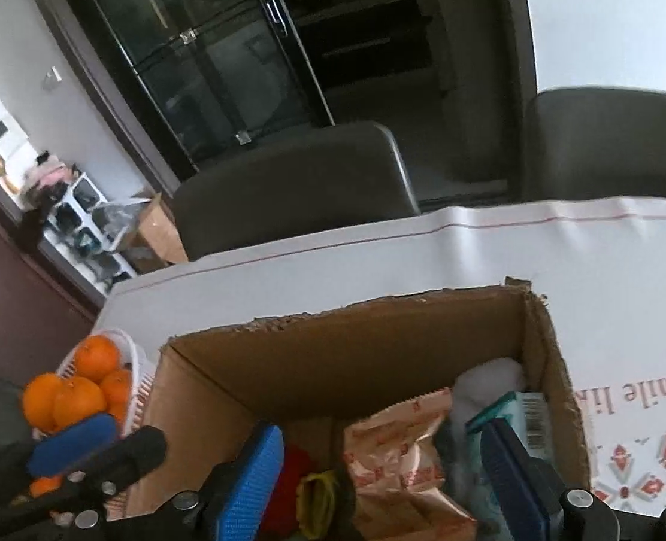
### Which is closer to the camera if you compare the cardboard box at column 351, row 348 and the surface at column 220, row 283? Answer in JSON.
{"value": "cardboard box at column 351, row 348"}

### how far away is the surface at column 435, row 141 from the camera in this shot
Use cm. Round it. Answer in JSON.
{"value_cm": 193}

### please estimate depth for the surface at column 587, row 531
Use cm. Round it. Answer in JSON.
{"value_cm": 5}

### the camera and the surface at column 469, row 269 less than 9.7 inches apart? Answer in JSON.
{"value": false}

